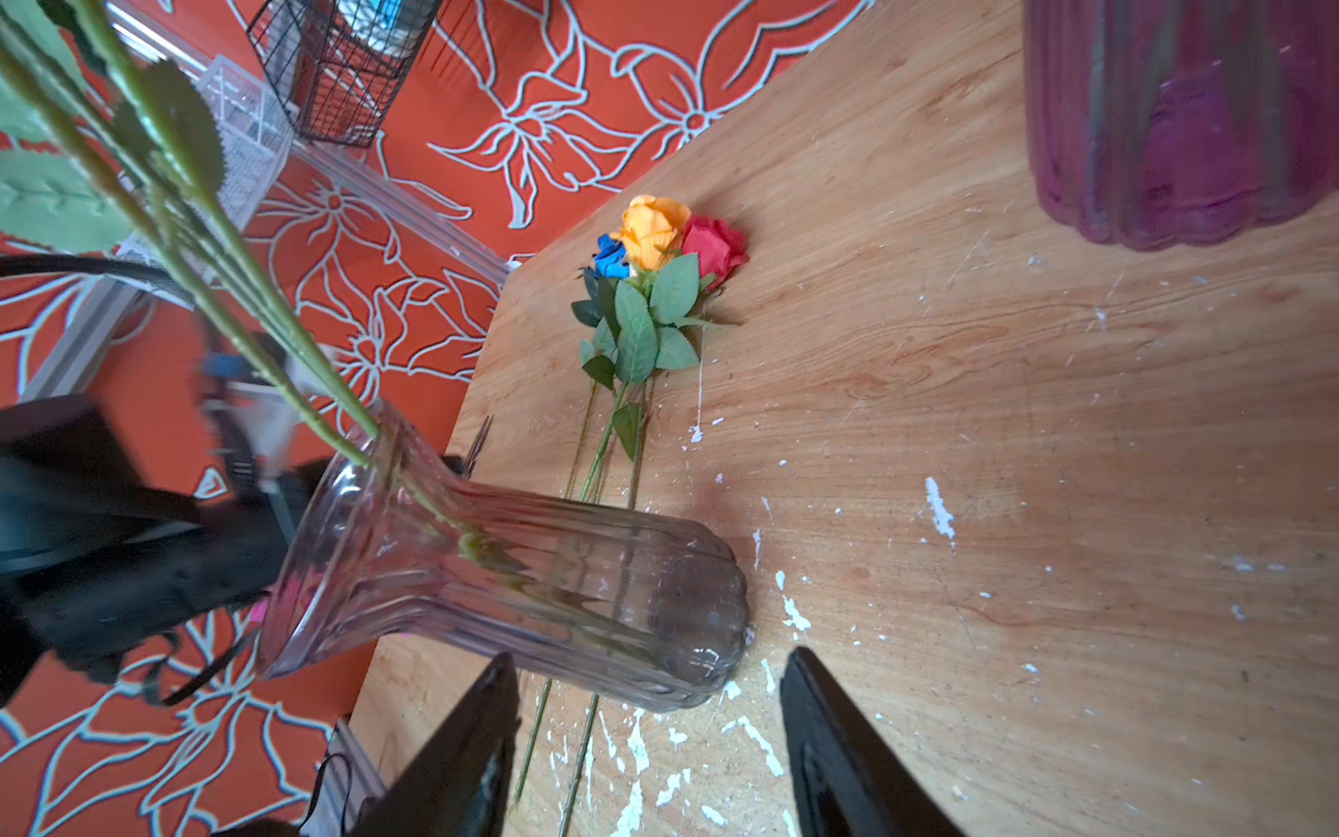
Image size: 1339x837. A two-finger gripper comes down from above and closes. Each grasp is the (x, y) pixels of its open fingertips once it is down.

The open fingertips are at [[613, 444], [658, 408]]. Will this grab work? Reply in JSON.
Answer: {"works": true}

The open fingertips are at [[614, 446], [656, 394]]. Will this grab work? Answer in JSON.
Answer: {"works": false, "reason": "blocked"}

